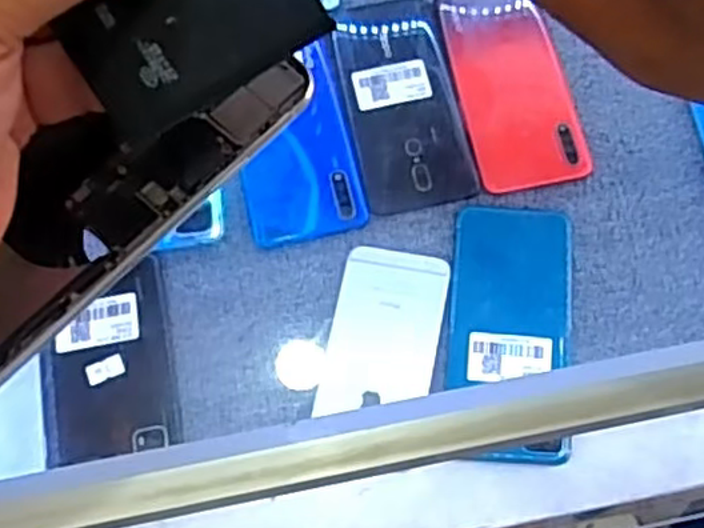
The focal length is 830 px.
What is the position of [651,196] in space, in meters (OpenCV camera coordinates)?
(0.197, -0.044, 0.535)

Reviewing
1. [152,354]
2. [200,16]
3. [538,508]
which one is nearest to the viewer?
[200,16]

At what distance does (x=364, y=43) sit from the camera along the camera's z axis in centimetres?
58.7

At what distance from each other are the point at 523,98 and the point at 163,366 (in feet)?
0.951

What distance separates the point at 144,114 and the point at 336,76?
14.77 inches

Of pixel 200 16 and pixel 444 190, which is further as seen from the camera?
pixel 444 190

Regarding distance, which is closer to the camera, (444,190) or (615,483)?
(615,483)

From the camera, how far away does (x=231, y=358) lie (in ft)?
1.692

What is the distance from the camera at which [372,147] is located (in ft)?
1.823

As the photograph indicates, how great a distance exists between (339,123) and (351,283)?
112 millimetres

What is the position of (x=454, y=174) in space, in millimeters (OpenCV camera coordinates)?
(68, -58, 546)

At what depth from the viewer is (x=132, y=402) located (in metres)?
0.508

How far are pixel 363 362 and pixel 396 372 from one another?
22 millimetres

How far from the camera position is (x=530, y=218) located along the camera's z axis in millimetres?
535

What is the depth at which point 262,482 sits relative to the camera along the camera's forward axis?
0.227m

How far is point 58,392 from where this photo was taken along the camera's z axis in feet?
1.665

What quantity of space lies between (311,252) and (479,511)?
19.1 centimetres

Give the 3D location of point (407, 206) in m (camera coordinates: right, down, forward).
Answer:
(0.037, -0.037, 0.542)

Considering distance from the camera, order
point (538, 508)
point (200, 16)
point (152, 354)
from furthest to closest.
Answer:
point (152, 354) > point (538, 508) > point (200, 16)

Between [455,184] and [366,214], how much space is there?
62 mm

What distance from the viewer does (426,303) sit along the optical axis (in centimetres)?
51.2

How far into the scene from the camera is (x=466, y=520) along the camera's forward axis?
1.542 ft

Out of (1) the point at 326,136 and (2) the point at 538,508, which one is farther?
(1) the point at 326,136
